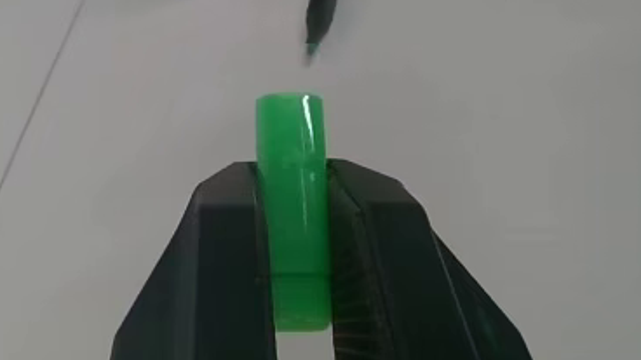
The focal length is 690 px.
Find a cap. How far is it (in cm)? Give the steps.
Location: (293, 213)
Opposite edges: (289, 92), (298, 330)
Apparent size = sqrt((298 - 289)^2 + (330 - 92)^2) = 238 px
Actual size ≈ 3.2 cm
Depth = focal length * actual size / apparent size = 690 * 3.2 / 238 = 9.3 cm
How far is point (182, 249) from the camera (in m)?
0.075
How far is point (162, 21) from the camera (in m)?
0.335
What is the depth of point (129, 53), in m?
0.332
